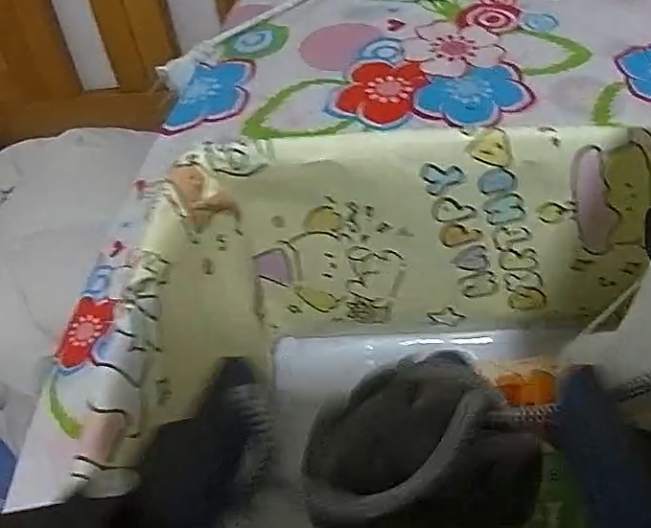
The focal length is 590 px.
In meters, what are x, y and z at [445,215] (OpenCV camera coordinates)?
(0.035, -0.014, 0.171)

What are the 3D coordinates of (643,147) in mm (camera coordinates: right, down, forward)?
(91, -33, 150)

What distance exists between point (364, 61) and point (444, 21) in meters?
0.078

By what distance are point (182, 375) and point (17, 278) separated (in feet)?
1.065

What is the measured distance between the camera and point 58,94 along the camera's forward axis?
0.726m

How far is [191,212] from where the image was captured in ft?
0.523

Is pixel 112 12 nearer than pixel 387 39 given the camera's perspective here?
No

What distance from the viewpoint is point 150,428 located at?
0.410 ft

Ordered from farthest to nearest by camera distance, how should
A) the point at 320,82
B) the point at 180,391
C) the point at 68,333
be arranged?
the point at 320,82 > the point at 68,333 > the point at 180,391

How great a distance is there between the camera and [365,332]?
0.215 meters

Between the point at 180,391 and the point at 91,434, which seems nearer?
the point at 91,434

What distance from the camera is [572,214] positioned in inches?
6.60

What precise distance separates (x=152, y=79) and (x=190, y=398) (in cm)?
63.9

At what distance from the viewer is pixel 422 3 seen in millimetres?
420

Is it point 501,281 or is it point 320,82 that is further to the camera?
point 320,82

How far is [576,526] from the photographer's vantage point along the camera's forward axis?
0.465ft

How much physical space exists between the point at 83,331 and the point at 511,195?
191 millimetres

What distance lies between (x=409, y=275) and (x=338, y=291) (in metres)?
0.025

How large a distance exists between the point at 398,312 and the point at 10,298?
0.321 m

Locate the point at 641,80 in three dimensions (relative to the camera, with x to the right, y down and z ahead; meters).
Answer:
(0.202, -0.117, 0.327)

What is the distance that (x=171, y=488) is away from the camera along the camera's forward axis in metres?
0.087

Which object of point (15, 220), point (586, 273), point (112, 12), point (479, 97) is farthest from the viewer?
point (112, 12)

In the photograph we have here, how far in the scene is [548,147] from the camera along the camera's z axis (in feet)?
0.506
